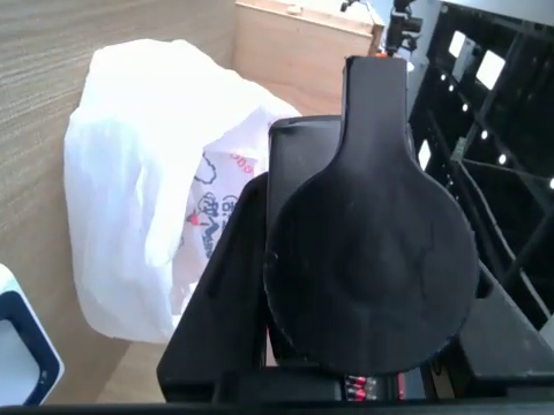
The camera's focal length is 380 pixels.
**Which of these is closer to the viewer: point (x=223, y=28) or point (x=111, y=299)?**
Point (x=111, y=299), by the look of it.

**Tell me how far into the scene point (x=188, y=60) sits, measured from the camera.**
About 0.321 m from the camera.

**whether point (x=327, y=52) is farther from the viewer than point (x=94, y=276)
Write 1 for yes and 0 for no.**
1

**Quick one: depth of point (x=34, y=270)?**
Looks like 0.316 m.

